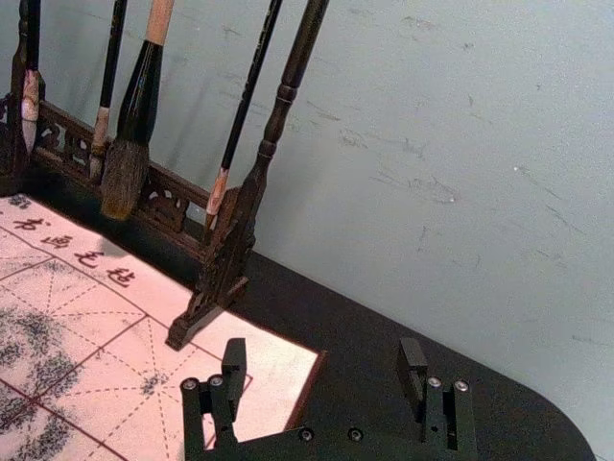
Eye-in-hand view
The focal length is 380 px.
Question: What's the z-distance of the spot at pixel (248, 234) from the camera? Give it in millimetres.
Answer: That's 305 millimetres.

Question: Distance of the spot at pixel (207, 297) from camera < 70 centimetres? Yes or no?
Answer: Yes

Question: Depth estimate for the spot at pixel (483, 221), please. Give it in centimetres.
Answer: About 37.2 centimetres.

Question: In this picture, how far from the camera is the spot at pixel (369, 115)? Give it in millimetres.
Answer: Maybe 371 millimetres.

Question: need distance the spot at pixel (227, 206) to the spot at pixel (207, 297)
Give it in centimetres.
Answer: My estimate is 7.3 centimetres.

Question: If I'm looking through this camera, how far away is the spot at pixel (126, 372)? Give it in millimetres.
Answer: 257 millimetres from the camera.

